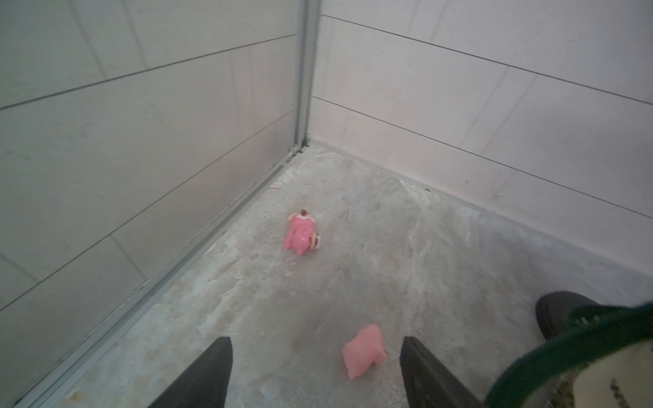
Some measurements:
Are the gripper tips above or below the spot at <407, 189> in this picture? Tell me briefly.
In the picture, the gripper tips are below the spot at <407, 189>.
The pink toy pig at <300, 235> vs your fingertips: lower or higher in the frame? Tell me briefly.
The pink toy pig at <300, 235> is higher in the frame.
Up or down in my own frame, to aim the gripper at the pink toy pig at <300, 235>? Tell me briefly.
It's down in the gripper's frame.
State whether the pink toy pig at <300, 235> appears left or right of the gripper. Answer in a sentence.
To center on the pink toy pig at <300, 235>, the arm must translate left.
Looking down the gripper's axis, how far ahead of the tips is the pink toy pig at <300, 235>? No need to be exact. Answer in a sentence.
Counting only the direction the gripper points, the pink toy pig at <300, 235> is ahead of the jaw tips by 19 cm.
